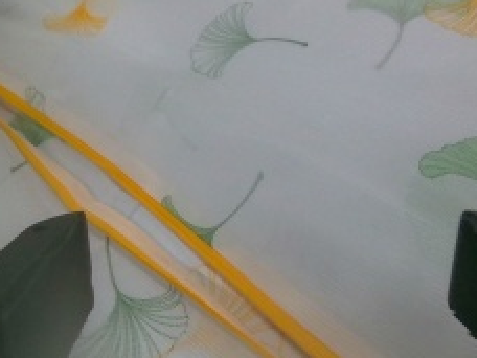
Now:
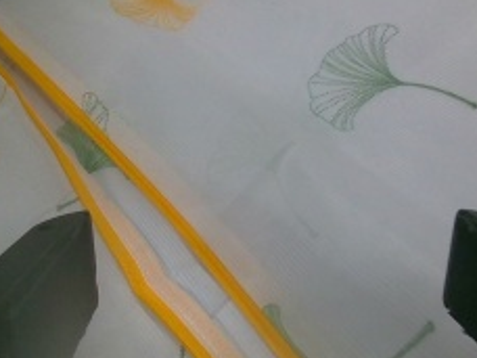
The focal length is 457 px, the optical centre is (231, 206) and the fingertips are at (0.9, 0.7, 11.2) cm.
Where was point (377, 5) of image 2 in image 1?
out of view
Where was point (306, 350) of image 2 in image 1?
[190, 219]
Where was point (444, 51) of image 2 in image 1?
[284, 13]
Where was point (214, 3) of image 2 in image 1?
[121, 11]
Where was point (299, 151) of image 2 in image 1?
[185, 98]
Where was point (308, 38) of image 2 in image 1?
[190, 22]
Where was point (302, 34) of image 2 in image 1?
[185, 20]
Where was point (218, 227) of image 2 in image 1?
[127, 157]
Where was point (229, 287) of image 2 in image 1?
[138, 196]
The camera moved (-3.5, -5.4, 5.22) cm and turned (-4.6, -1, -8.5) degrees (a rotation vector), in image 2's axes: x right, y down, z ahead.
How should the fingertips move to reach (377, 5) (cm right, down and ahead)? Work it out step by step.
In image 1: out of view, so can't triangulate
Depth ≈ 19.6 cm
Right of the camera = (x − centre x) × depth / focal length = (377 − 231) × 19.6 / 457 = 6.3 cm
Down from the camera = (y − centre y) × depth / focal length = (5 − 206) × 19.6 / 457 = -8.6 cm
From the fingertips = (right, down, depth) − fingertips = (6.3, -8.6, 19.6) − (0.9, 0.7, 11.2) = (5.4, -9.3, 8.4) cm
Would the fingertips close on that exact spot? no
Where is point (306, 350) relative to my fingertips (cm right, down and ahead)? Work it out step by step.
In image 1: (190, 219)
Lens distortion: small
Corrected for the turn = (190, 219) rotated by (4.6, 1, 8.5) degrees = (199, 177)
Disparity in y = 177 − 350 = -173 px
Pixels from centre = 177 − 206 = -29 px
Depth = (focal length × move down − pixels from centre × move ahead) / disparity = (457 × (-5.4) − (-29) × 5.22) / (-173) = (-2467.8 − (-151.38)) / (-173) = -2316.42 / (-173) = 13.4 cm
Right of the camera = (x − centre x) × depth / focal length = (306 − 231) × 13.4 / 457 = 2.2 cm
Down from the camera = (y − centre y) × depth / focal length = (350 − 206) × 13.4 / 457 = 4.2 cm
From the fingertips = (right, down, depth) − fingertips = (2.2, 4.2, 13.4) − (0.9, 0.7, 11.2) = (1.3, 3.5, 2.2) cm
Would the fingertips close on that exact spot? no
